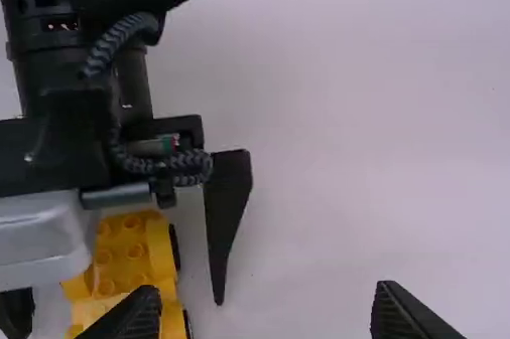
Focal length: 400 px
> does the gripper need to shift right to line up with the vehicle at (129, 257)
No.
> fingertips to the vehicle at (129, 257), forward component along the gripper's axis only (inches)?
I'd say 3.6 inches.
